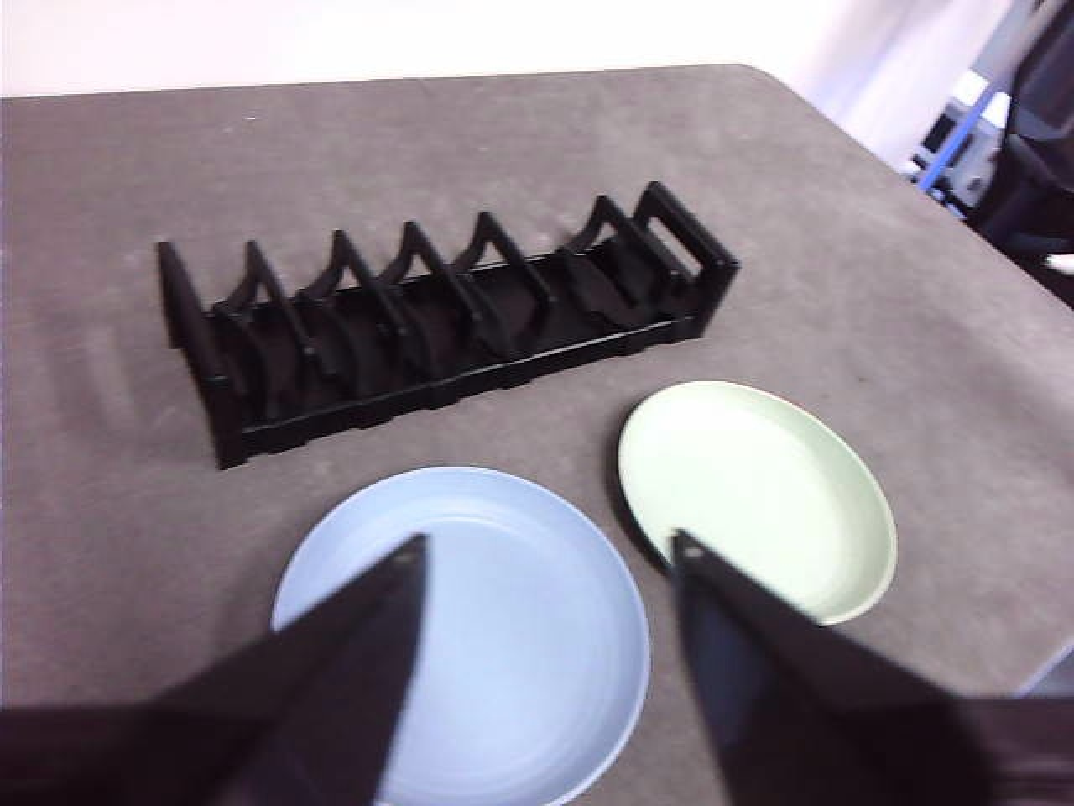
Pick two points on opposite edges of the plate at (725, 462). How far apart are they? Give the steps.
Physical span ≈ 20.4 cm
Edges: (621, 438), (895, 548)
Apparent span = √((895 - 621)² + (548 - 438)²) = 295 px
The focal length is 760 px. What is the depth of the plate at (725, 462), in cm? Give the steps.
Depth = focal length · physical span / apparent span = 760 · 20.4 / 295 = 52.6 cm
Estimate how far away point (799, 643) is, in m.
0.091
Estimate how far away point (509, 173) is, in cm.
74.6
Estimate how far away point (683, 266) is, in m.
0.631
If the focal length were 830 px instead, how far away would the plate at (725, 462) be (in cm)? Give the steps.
Depth = focal length · physical span / apparent span = 830 · 20.4 / 295 = 57.4 cm
